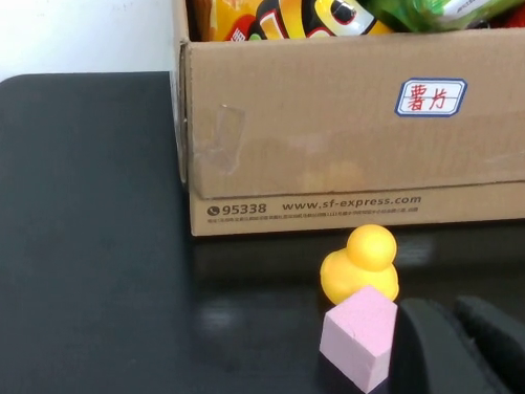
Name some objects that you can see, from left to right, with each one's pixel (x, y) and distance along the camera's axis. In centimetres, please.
1. pink block: [357, 334], 34.3 cm
2. yellow rubber duck: [368, 257], 38.6 cm

